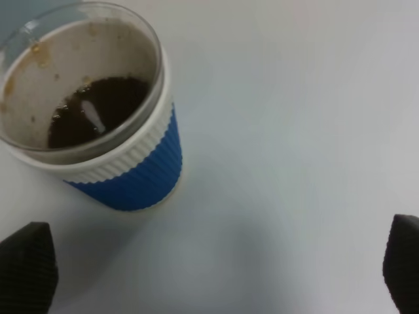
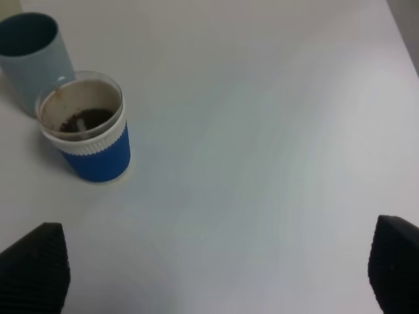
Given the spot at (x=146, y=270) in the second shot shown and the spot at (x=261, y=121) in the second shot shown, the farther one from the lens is the spot at (x=261, y=121) in the second shot shown.
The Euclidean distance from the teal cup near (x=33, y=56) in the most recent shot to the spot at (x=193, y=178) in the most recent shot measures 0.197 m.
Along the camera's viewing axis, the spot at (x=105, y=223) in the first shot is 0.234 m out.
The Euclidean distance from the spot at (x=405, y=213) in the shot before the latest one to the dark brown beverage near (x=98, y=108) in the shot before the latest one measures 0.174 m.
